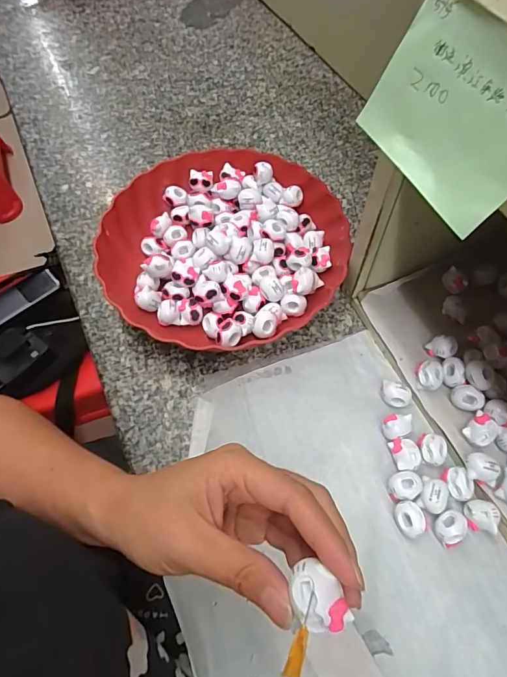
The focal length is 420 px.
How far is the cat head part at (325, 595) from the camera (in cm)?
16.5
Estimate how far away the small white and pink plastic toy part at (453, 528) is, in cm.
32.1
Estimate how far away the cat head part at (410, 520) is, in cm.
32.4
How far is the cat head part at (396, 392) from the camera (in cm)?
37.2
